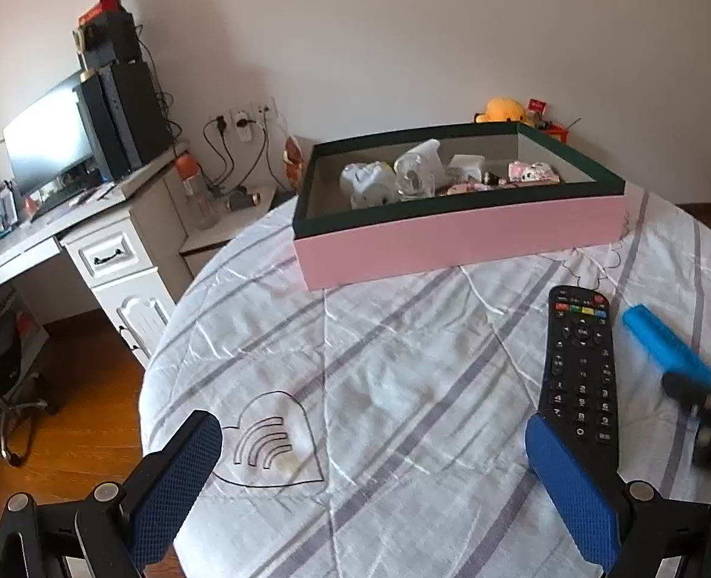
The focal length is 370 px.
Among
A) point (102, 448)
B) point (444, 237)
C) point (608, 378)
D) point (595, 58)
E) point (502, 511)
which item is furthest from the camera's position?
point (595, 58)

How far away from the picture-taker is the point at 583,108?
1.22 meters

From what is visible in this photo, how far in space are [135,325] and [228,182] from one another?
64.5 cm

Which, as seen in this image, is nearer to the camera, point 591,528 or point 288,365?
point 591,528

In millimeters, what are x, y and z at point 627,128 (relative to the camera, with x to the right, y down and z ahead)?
(1261, -779, 1253)

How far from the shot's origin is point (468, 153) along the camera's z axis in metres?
0.44

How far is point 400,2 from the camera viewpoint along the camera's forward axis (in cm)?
99.9

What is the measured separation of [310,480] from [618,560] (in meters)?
0.14

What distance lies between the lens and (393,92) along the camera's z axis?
1199 mm

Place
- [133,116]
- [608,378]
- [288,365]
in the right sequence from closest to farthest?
[608,378] → [288,365] → [133,116]

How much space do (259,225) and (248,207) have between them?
88.1cm

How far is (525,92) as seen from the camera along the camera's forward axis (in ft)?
3.92

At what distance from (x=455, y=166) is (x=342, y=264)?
0.654ft

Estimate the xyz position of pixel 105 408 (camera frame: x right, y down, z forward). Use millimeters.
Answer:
(-979, 450, 1138)

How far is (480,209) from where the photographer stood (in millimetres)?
249

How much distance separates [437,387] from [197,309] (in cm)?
20.5

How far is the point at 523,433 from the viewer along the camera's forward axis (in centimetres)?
15.2

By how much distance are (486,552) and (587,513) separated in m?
0.07

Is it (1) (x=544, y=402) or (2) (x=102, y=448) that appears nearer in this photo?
(1) (x=544, y=402)

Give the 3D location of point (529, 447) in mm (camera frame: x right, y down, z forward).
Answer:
(52, 47, 94)

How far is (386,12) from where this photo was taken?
102.3 cm

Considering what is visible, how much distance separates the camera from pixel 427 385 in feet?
0.62

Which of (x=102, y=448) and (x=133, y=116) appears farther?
(x=102, y=448)
